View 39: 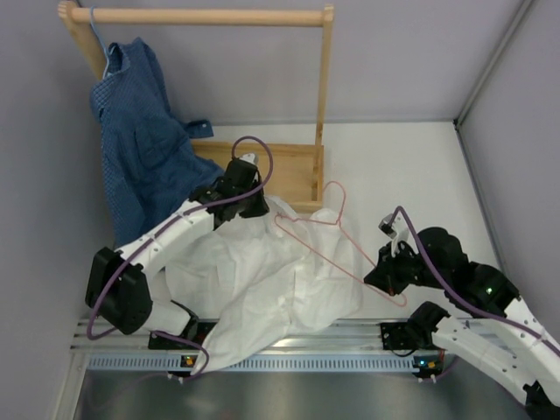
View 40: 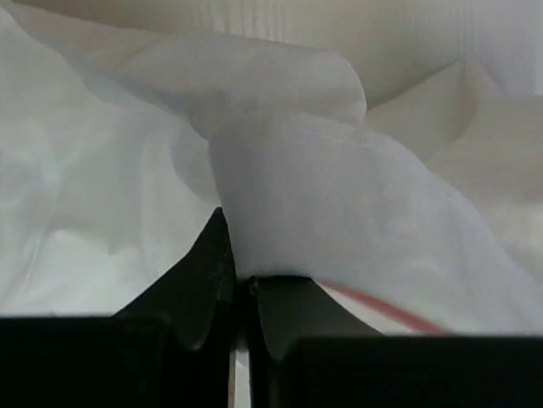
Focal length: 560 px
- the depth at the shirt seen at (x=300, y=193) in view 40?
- 12.4 centimeters, roughly.
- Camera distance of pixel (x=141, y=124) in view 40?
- The camera is 25.6 centimeters from pixel (x=141, y=124) in view 40.
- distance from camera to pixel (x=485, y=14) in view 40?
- Looks like 32.2 centimeters.
